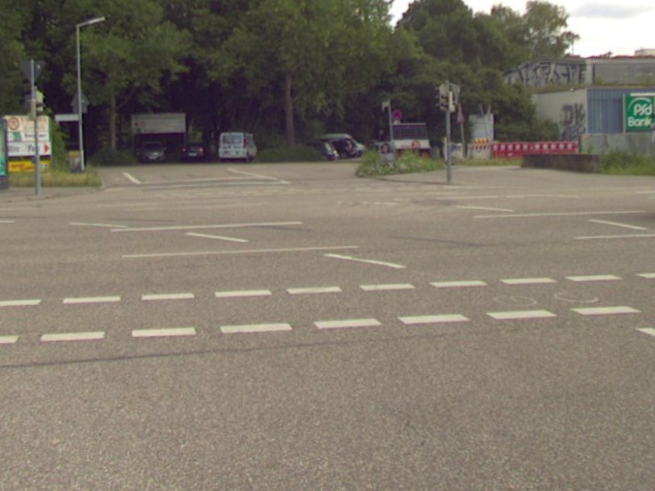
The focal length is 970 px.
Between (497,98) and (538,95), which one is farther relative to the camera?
(538,95)

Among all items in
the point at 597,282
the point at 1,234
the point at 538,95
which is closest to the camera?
the point at 597,282

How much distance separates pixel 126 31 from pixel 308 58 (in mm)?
15707

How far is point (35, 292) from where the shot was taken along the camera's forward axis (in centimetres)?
927

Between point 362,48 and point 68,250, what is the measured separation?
48.8 m

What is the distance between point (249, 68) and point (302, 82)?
11.5ft

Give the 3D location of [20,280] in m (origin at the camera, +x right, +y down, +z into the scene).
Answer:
(-3.23, 0.36, 10.01)

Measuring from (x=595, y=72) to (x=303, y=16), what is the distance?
65.1ft

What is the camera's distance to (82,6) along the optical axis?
57.8m

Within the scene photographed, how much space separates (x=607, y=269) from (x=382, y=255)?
8.92 ft

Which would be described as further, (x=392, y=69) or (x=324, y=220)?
(x=392, y=69)

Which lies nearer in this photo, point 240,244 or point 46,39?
point 240,244

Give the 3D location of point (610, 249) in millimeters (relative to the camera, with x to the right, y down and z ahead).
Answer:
(3297, 21, 11681)

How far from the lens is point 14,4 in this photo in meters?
55.9

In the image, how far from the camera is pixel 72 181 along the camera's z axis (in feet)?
117

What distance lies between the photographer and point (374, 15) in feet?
206

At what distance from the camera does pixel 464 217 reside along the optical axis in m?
16.2

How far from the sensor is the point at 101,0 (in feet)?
191

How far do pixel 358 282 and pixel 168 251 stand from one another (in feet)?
12.2

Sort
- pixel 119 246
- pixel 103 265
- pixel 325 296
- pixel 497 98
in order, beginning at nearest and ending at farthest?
1. pixel 325 296
2. pixel 103 265
3. pixel 119 246
4. pixel 497 98

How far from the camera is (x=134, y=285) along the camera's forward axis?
963 cm

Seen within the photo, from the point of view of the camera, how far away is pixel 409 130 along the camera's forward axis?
54817 millimetres

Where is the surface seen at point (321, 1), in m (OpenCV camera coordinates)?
(-0.45, -14.61, 58.60)
